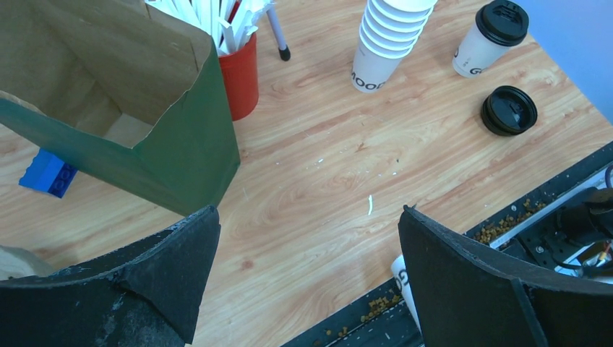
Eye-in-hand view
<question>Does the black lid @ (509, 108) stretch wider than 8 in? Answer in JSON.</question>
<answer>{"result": false}</answer>
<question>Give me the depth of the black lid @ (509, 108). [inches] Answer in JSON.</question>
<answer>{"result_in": 22.5}</answer>
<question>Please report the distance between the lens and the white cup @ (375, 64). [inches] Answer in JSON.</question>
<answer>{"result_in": 19.5}</answer>
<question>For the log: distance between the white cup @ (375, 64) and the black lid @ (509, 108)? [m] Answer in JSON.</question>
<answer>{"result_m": 0.280}</answer>
